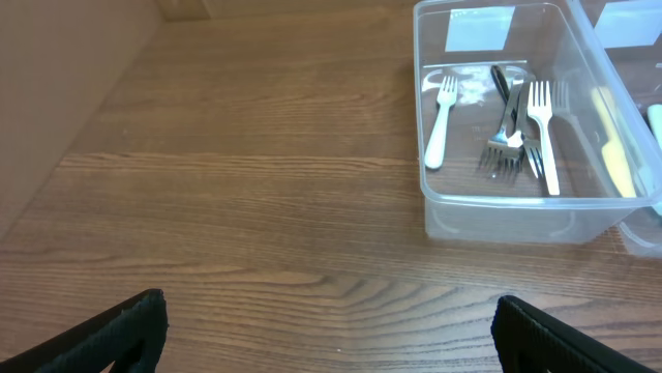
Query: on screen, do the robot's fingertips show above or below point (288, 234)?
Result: The robot's fingertips appear below point (288, 234) in the frame.
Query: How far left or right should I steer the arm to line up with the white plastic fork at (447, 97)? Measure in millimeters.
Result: That's 158mm right.
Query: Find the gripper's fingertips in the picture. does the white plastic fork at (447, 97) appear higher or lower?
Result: The white plastic fork at (447, 97) is higher in the picture.
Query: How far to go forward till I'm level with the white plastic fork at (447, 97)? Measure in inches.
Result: Around 15.7in forward.
